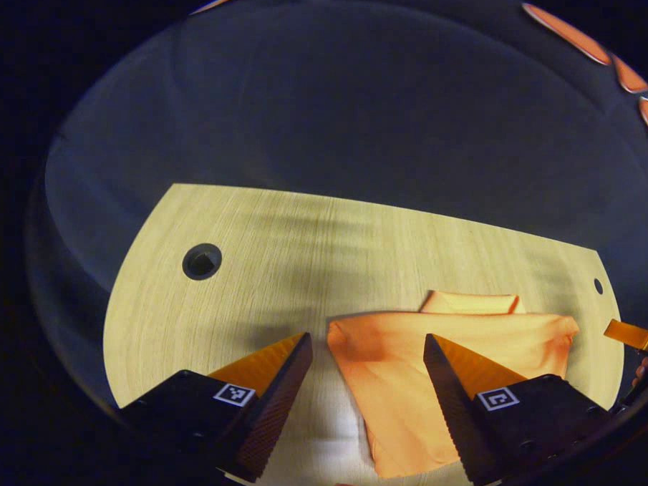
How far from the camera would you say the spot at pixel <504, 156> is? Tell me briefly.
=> 20.4 centimetres or so.
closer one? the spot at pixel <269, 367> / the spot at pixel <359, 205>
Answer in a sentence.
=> Pretty sure it's the spot at pixel <269, 367>.
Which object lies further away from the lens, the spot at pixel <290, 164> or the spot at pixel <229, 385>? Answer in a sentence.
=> The spot at pixel <290, 164> is further away.
